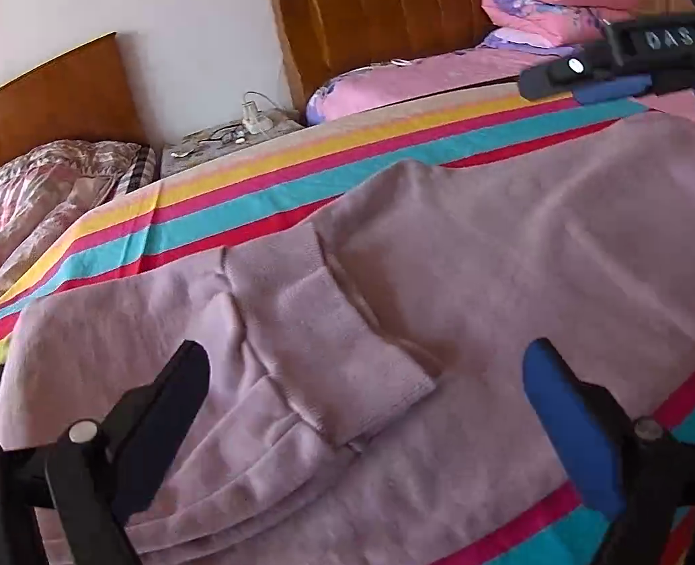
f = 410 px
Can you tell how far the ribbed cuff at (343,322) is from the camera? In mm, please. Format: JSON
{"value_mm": 213}

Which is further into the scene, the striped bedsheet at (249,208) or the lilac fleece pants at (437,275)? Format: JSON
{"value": "striped bedsheet"}

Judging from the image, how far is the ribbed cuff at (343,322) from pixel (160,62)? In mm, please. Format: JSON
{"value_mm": 1526}

